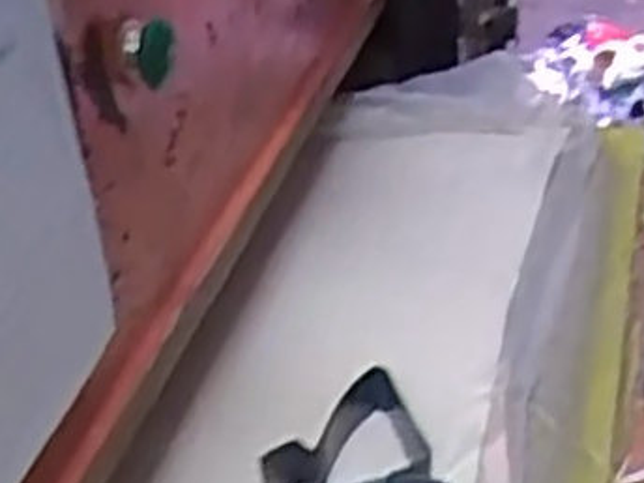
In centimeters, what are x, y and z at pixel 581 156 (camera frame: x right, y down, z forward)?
(21.7, -7.1, 100.1)

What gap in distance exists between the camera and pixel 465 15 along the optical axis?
1220 mm

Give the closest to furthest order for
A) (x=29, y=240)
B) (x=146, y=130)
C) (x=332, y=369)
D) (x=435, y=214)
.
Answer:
(x=29, y=240)
(x=146, y=130)
(x=332, y=369)
(x=435, y=214)

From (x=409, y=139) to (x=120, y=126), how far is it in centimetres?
47.7

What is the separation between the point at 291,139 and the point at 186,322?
0.786ft

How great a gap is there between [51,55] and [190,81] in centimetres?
18.8

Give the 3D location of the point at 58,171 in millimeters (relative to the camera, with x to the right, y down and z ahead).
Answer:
(-120, -32, 556)

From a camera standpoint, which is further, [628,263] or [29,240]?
[628,263]

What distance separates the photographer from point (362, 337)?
0.91 metres

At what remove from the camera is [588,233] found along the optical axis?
36.65 inches

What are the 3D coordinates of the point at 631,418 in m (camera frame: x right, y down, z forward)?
(0.203, 0.116, 0.788)

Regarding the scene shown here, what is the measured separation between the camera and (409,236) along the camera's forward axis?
1007 mm

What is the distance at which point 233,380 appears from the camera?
0.85 m

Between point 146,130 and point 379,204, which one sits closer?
point 146,130

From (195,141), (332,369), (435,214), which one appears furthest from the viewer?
(435,214)

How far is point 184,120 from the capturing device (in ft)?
2.38

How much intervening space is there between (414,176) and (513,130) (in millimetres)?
118

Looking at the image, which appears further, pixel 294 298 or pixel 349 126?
pixel 349 126

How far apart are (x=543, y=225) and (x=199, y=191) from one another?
0.28 metres

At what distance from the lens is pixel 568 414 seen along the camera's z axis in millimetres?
754

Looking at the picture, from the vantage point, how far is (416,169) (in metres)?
1.05

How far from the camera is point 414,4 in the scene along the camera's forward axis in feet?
3.84

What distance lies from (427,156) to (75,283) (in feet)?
1.77
